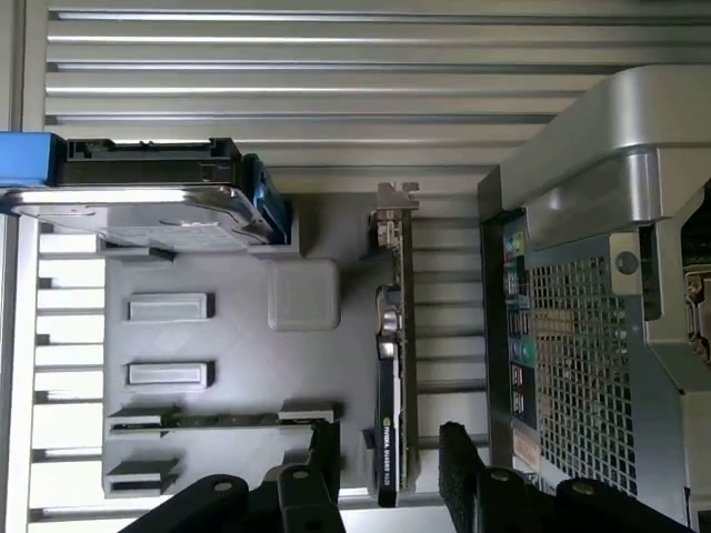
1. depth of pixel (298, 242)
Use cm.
Pixel (298, 242) appears at a camera distance of 27.6 cm.
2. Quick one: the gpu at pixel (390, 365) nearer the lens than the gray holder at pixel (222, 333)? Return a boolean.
true
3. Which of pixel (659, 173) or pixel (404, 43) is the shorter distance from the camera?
From the camera's viewpoint, the closer of pixel (659, 173) and pixel (404, 43) is pixel (659, 173).
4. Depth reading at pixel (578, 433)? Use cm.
The estimated depth of pixel (578, 433) from the camera is 21.6 cm.
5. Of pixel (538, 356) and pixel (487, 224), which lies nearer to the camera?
Between pixel (487, 224) and pixel (538, 356), the nearer to the camera turns out to be pixel (538, 356).
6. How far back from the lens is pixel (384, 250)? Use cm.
From the viewpoint of this photo, pixel (384, 250) is 28.9 cm away.
